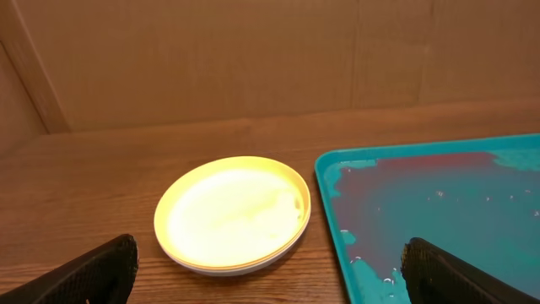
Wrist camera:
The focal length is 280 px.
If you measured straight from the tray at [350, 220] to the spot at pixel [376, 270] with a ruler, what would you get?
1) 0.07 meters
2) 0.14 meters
1
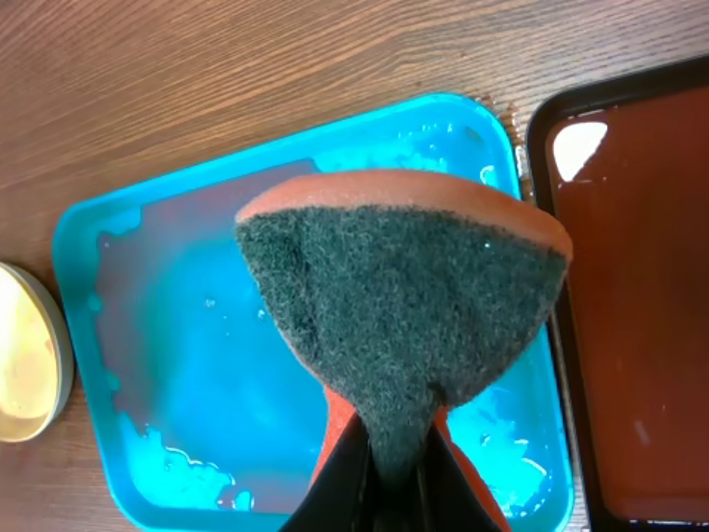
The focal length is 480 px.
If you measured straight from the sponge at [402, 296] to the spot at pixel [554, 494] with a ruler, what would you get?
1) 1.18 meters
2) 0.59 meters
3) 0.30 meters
3
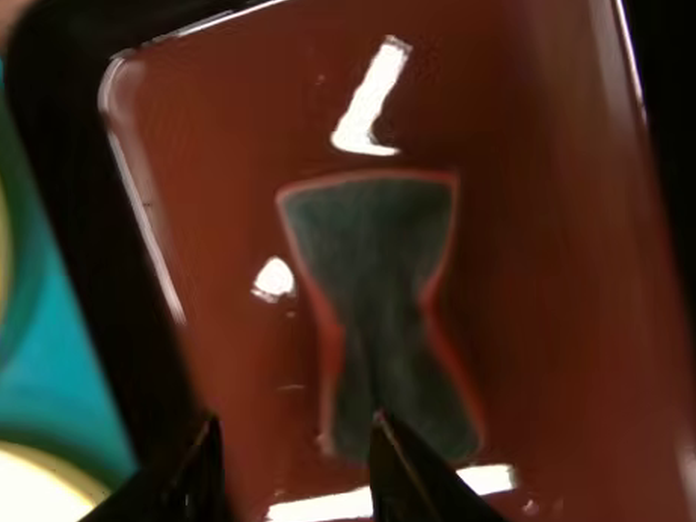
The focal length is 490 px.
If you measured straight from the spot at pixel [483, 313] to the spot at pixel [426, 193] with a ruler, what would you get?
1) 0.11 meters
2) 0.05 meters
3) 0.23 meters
2
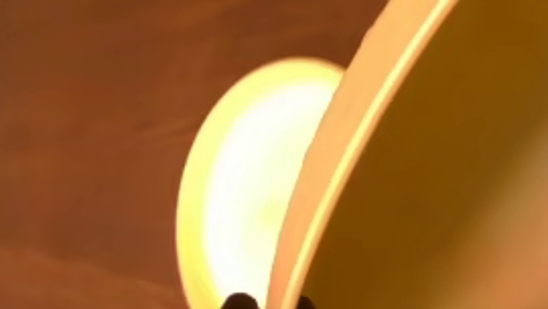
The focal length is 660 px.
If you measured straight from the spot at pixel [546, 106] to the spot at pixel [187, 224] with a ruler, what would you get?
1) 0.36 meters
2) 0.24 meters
1
